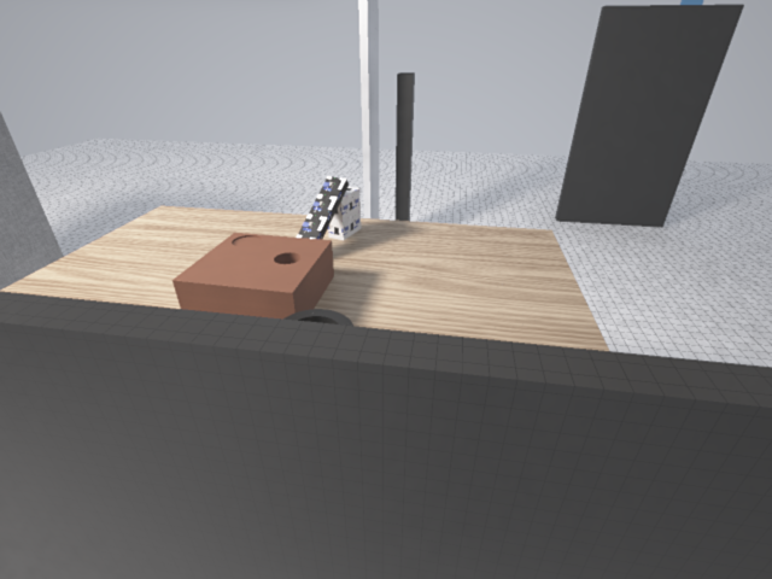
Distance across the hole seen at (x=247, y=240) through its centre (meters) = 0.054
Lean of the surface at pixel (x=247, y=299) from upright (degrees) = 0
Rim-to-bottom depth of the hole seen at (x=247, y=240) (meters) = 0.004
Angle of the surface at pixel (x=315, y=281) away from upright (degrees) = 0
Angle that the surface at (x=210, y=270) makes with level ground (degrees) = 0
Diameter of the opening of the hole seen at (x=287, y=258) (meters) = 0.046
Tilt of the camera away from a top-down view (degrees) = 59
